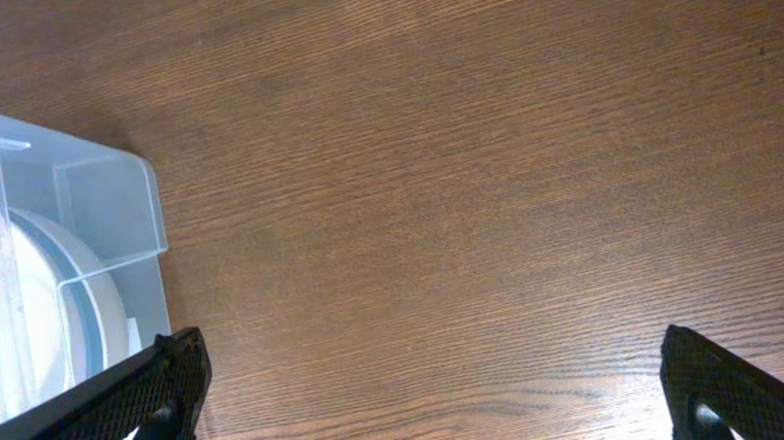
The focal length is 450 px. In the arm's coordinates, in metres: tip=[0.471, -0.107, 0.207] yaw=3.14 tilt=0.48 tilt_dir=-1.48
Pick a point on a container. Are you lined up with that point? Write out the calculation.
Container: at (75, 238)
Where the gripper would land: (441, 255)
Gap right in the picture ≈ -0.242 m
Gap up in the picture ≈ 0.011 m
Picture right, in the arm's axes = (cos(yaw), sin(yaw)) = (cos(3.14), sin(3.14)) = (-1.000, 0.002)
Picture up, in the arm's axes = (-sin(yaw), cos(yaw)) = (-0.002, -1.000)
Move = gap right × picture right + gap up × picture up = -0.242 × (-1.000, 0.002) + 0.011 × (-0.002, -1.000) = (0.242, -0.011) m
Target = tip + move = (0.471, -0.107) + (0.242, -0.011) = (0.713, -0.118) m
Length of the move = √(0.242² + (-0.011)²) = 0.242 m
Lined up (within 0.02 m)? 0.242 ≥ 0.02, so no
